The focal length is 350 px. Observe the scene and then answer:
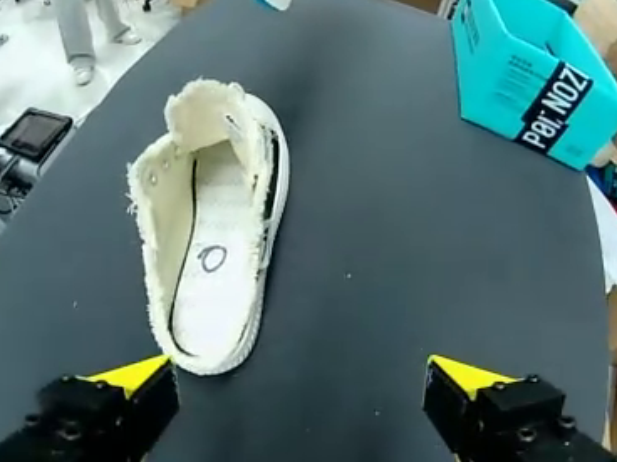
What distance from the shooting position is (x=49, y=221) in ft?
0.956

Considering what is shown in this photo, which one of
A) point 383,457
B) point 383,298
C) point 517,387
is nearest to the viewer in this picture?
point 517,387

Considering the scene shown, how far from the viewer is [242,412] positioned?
0.236m

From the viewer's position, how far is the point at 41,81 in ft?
5.062

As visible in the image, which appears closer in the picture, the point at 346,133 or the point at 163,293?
the point at 163,293

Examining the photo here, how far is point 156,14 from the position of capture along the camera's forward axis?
1.903m

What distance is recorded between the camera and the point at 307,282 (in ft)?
0.967

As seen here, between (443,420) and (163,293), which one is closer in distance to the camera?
(443,420)

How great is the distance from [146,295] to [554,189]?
19.64 inches

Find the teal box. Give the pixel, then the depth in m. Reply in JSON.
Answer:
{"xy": [532, 66], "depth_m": 0.321}

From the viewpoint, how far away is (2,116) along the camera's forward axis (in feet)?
4.563

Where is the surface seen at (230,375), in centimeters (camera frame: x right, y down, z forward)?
(-5.9, 11.1, 24.9)

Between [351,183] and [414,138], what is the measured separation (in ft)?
0.376

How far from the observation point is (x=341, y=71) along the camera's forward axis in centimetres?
44.9

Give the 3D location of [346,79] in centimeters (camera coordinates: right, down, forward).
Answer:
(5.2, -20.3, 44.1)

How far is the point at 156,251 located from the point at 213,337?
0.252ft

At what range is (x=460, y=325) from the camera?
28.9 centimetres

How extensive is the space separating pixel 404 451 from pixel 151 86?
1.608 feet
